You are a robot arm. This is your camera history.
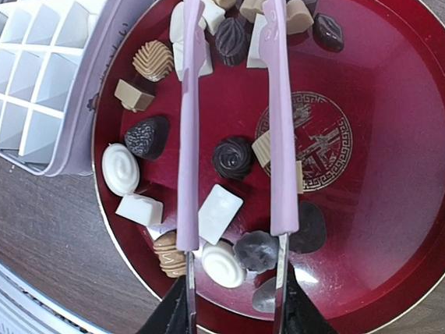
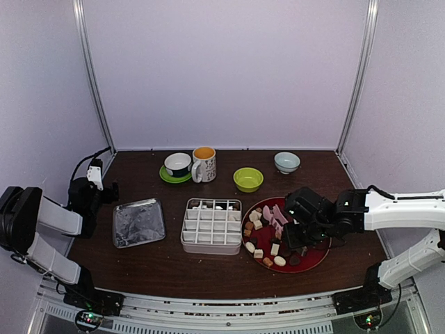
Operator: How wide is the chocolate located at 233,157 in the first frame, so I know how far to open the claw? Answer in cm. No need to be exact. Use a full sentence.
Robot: Measured across, the chocolate located at 233,157 in the first frame comes to 3 cm.
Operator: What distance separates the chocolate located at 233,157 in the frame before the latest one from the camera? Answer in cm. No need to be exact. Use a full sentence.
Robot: The camera sees the chocolate located at 233,157 in the frame before the latest one at a depth of 17 cm.
